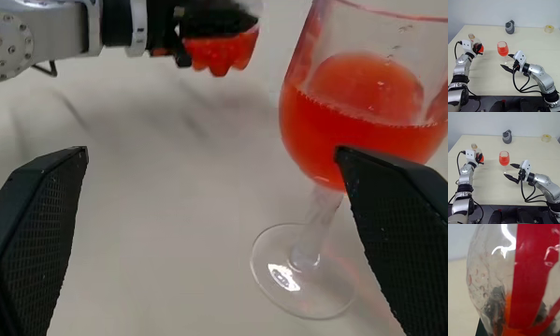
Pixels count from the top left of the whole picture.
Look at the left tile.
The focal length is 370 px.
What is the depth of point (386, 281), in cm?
7.9
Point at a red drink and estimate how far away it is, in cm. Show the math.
Location: (353, 132)
Endpoints: (283, 140), (421, 95)
Apparent size = sqrt((421 - 283)**2 + (140 - 95)**2) = 145 px
True size ~ 6.1 cm
Distance = focal length * true size / apparent size = 370 * 6.1 / 145 = 15.6 cm
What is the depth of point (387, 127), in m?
0.147
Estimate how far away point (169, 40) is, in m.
0.315
